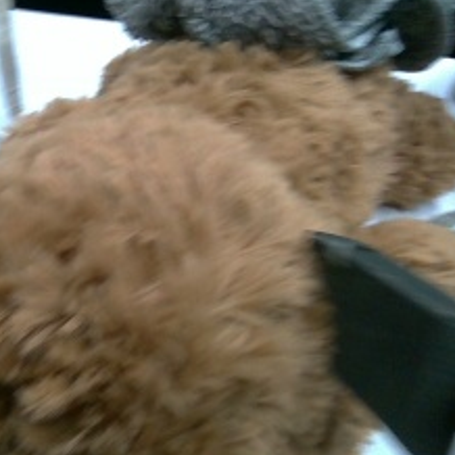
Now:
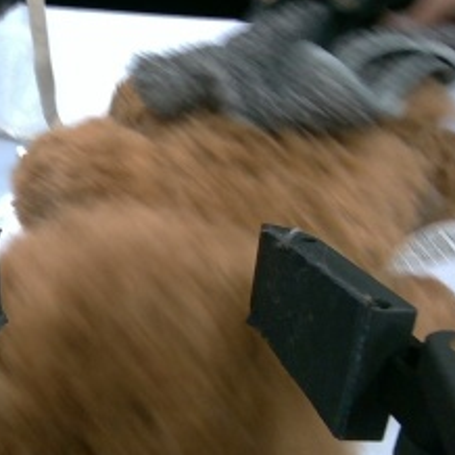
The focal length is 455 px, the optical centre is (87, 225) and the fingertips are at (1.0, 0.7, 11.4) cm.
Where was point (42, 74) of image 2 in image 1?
[2, 56]
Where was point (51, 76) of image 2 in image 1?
[11, 59]
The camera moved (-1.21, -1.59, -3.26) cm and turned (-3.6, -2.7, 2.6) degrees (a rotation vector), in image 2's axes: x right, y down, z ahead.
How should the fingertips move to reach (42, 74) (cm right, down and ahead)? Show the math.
Match in image 1: (2, 56)
Lens distortion: small
Without the rotation = (2, 56) rotated by (3.6, 2.7, -2.6) degrees = (14, 28)
Shift in y = 28 − 74 = -46 px
Pixels from centre = 28 − 225 = -197 px
Depth = (focal length × move down − pixels from centre × move ahead) / shift = (455 × (-1.59) − (-197) × (-3.26)) / (-46) = (-723.45 − 642.22) / (-46) = -1365.67 / (-46) = 29.7 cm
Right of the camera = (x − centre x) × depth / focal length = (42 − 87) × 29.7 / 455 = -2.9 cm
Down from the camera = (y − centre y) × depth / focal length = (74 − 225) × 29.7 / 455 = -9.9 cm
Offset = (right, down, depth) − fingertips = (-2.9, -9.9, 29.7) − (1.0, 0.7, 11.4) = (-3.9, -10.6, 18.3) cm
Would the fingertips close on that exact spot? no
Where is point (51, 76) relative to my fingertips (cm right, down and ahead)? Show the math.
Match in image 1: (11, 59)
Lens distortion: small
Without the rotation = (11, 59) rotated by (3.6, 2.7, -2.6) degrees = (23, 30)
Shift in y = 30 − 76 = -46 px
Pixels from centre = 30 − 225 = -195 px
Depth = (focal length × move down − pixels from centre × move ahead) / shift = (455 × (-1.59) − (-195) × (-3.26)) / (-46) = (-723.45 − 635.7) / (-46) = -1359.15 / (-46) = 29.5 cm
Right of the camera = (x − centre x) × depth / focal length = (51 − 87) × 29.5 / 455 = -2.3 cm
Down from the camera = (y − centre y) × depth / focal length = (76 − 225) × 29.5 / 455 = -9.7 cm
Offset = (right, down, depth) − fingertips = (-2.3, -9.7, 29.5) − (1.0, 0.7, 11.4) = (-3.3, -10.4, 18.1) cm
Would the fingertips close on that exact spot? no
